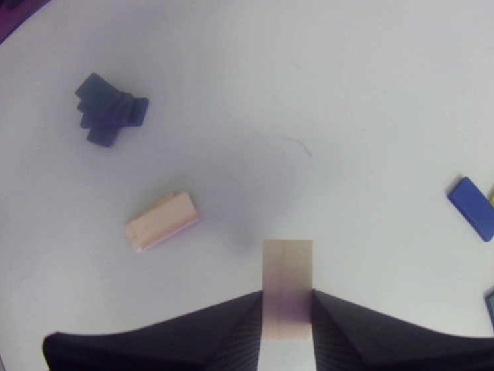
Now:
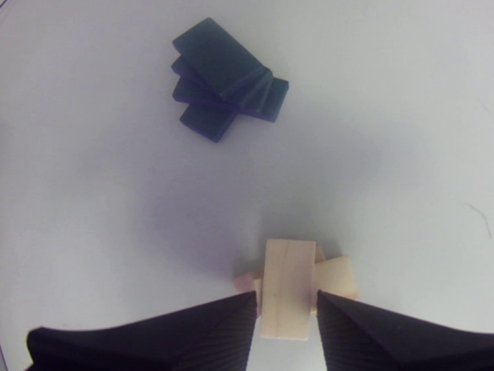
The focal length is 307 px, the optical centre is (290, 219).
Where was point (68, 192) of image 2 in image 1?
[30, 207]
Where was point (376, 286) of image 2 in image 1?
[218, 211]
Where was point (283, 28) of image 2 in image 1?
[146, 63]
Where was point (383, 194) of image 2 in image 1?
[213, 149]
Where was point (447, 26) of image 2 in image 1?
[267, 18]
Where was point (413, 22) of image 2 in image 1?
[237, 26]
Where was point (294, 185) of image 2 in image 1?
[156, 160]
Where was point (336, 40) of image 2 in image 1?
[179, 60]
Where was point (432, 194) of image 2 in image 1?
[252, 139]
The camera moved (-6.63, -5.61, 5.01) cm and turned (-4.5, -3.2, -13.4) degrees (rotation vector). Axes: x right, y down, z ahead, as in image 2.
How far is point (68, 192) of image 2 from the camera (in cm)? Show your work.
In image 1: (30, 207)
Lens distortion: too large to triangulate
Depth by eye ~ 13.6 cm
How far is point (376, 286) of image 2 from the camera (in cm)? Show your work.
In image 1: (218, 211)
Lens distortion: small
With the camera's turn undone = (218, 211) rotated by (4.5, 3.2, 13.4) degrees = (242, 173)
Disparity in x = 242 - 376 = -134 px
Pixels from centre = 242 - 290 = -48 px
Depth = (focal length * move right - pixels from centre * move ahead) / disparity = (307 * (-6.63) - (-48) * 5.01) / (-134) = (-2035.41 - (-240.48)) / (-134) = -1794.93 / (-134) = 13.4 cm
